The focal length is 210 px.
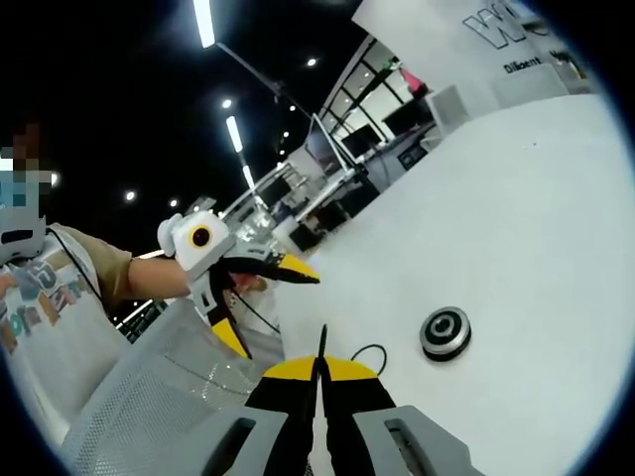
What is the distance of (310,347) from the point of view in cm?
25.8

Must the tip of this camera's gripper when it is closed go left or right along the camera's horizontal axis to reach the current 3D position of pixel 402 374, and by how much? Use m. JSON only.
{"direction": "right", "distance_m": 0.064}

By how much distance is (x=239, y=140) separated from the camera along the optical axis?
8.617 feet

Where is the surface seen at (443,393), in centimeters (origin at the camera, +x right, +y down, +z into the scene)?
(8.7, 9.8, 10.4)

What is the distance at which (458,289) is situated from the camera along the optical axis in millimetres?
169

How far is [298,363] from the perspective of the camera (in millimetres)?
89

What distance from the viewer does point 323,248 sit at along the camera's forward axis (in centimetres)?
58.7

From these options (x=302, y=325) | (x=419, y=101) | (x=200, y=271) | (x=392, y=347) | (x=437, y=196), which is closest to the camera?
(x=392, y=347)

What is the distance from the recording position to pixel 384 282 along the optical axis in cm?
26.9

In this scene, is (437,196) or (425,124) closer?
(437,196)

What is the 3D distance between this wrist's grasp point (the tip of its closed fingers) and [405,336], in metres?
0.091

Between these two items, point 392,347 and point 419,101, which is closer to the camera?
point 392,347

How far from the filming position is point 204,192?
3.509m

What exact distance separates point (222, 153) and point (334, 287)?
3502 mm

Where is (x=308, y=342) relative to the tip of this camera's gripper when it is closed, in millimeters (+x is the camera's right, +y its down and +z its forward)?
(-20, 61, 143)

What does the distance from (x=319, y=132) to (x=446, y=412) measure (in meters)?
0.763

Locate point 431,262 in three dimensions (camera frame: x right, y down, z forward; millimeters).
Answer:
(136, 11, 231)

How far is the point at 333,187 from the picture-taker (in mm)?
650

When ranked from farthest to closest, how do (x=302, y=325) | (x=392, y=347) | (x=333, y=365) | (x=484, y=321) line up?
(x=302, y=325), (x=392, y=347), (x=484, y=321), (x=333, y=365)

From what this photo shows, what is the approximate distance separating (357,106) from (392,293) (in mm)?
3805

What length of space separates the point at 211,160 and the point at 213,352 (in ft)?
11.508

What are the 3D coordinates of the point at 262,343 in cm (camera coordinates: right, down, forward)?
(-9.3, 14.7, 31.0)

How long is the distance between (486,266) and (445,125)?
1.481 meters

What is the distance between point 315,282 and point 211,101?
106.38 inches

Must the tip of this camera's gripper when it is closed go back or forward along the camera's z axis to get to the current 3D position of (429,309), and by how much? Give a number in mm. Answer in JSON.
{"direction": "forward", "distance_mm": 53}

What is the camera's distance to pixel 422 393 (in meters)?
0.116

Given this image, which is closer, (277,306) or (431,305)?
(431,305)
